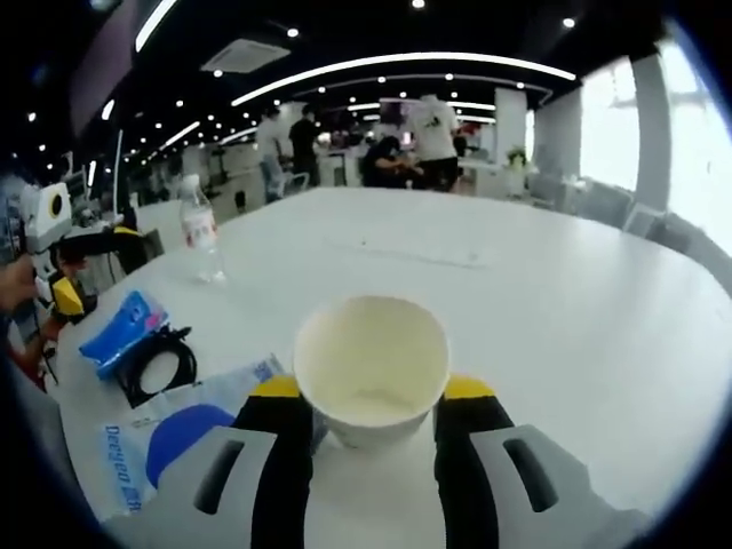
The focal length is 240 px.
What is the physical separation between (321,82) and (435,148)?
3.57 m

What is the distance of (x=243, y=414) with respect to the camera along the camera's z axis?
2.49 inches

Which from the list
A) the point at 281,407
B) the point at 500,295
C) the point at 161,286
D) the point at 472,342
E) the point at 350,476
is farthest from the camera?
the point at 161,286

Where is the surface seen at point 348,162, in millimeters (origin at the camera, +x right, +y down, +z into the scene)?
(-344, -1638, 3452)

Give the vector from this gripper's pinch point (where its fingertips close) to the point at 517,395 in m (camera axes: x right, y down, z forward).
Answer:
(0.112, 0.050, 0.029)

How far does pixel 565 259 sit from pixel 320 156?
3565 mm

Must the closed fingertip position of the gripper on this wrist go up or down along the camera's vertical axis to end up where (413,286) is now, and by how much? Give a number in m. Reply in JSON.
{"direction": "up", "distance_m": 0.034}

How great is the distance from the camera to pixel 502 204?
2.496 ft

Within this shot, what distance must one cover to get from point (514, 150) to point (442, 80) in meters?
2.82

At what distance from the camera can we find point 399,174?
7.533 ft

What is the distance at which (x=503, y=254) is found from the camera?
39.1cm

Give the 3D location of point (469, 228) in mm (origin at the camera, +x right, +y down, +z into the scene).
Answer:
(226, -96, 518)

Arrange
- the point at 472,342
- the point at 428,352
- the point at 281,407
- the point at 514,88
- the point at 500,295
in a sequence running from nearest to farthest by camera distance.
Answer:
the point at 281,407
the point at 428,352
the point at 472,342
the point at 500,295
the point at 514,88

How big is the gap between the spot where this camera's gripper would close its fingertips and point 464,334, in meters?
0.13

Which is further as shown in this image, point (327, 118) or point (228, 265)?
point (327, 118)

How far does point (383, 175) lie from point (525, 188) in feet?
5.62

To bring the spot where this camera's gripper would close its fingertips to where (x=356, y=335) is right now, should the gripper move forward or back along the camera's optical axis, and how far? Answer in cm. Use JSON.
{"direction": "back", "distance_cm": 2.3}

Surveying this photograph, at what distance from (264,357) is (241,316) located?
3.28 inches

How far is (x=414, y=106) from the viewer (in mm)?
2139

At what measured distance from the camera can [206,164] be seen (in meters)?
3.81

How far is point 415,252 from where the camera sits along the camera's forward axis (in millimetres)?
409

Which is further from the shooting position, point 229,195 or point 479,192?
point 229,195

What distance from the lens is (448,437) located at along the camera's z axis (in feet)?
0.20

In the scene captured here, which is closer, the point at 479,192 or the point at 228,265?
the point at 228,265

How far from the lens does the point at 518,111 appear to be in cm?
359.8

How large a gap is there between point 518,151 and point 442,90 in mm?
2906

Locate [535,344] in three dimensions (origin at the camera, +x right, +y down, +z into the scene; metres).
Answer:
(0.173, 0.078, 0.203)
